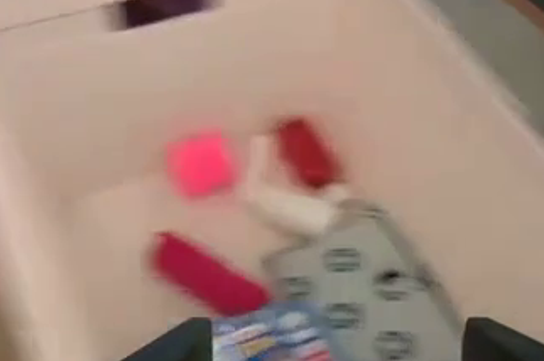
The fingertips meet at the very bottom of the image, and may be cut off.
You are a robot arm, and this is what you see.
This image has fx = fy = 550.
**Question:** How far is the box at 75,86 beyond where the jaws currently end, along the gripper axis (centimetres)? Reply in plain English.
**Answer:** The axial distance from the jaws to the box at 75,86 is 33.1 centimetres.

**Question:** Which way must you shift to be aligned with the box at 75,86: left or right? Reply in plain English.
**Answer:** Relative to my fingers, the box at 75,86 is on my left.

